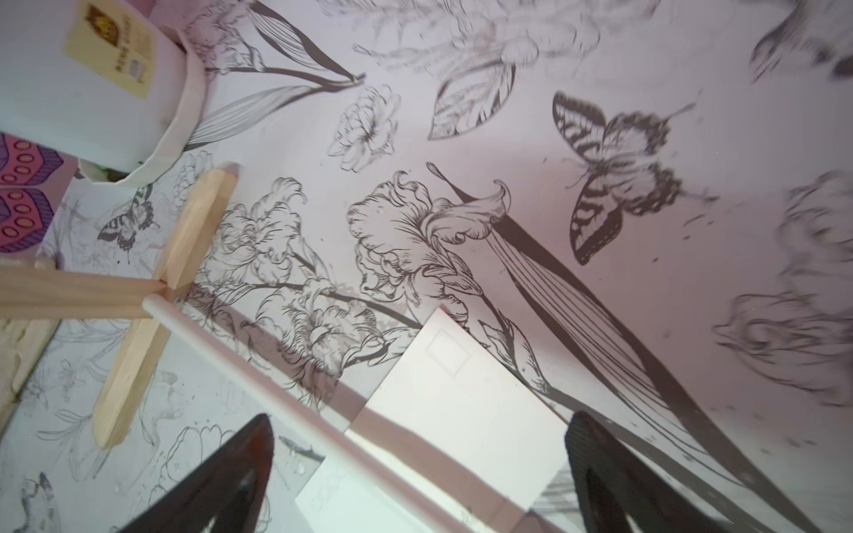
In the gripper's forward direction, the gap from the tips to the white rod measures 3 in.
Laterally, the white rod lies away from the gripper tips by 5 in to the left.
